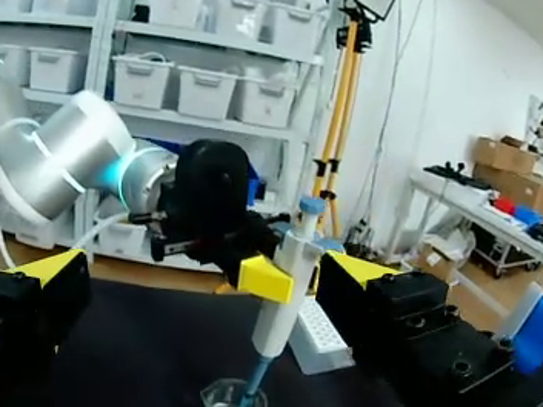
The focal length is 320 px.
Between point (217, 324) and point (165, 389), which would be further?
point (217, 324)

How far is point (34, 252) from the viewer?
1526 millimetres

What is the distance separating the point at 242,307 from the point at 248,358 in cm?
12.8

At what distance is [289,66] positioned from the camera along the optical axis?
4.634ft

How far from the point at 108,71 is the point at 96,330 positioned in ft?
4.550

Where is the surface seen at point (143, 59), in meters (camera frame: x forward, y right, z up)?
(1.337, -0.594, 0.678)

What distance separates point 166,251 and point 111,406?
9.83 inches

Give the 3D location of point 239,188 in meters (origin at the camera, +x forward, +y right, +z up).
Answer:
(0.298, -0.030, 0.014)

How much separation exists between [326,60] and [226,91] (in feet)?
1.840

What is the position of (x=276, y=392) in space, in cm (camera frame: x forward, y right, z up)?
(41.4, 2.0, -27.5)

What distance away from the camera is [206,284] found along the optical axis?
184.4cm

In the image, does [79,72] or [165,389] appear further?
[79,72]

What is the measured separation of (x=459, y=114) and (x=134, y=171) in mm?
3159

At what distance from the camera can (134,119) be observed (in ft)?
6.457

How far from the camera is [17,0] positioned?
104.7cm

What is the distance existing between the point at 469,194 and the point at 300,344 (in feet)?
6.124

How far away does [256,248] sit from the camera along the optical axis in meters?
0.260

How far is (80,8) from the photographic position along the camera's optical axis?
1.289 m

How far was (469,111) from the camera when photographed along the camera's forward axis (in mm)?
2719

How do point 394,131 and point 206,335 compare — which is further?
point 394,131

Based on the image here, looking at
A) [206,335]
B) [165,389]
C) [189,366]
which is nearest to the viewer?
[165,389]

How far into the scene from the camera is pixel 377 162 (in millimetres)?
2529

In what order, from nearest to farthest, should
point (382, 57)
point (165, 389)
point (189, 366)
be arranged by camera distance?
point (165, 389) < point (189, 366) < point (382, 57)
